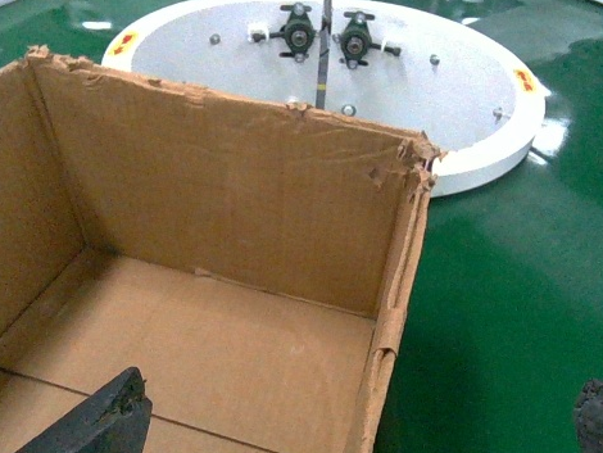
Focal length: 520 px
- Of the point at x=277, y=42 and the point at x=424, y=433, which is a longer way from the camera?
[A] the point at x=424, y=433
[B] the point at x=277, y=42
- [B] the point at x=277, y=42
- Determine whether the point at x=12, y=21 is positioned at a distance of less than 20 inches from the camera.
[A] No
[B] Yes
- [A] No
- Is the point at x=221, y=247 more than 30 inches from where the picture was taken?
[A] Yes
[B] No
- [B] No
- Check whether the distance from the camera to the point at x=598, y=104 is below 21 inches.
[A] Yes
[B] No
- [B] No
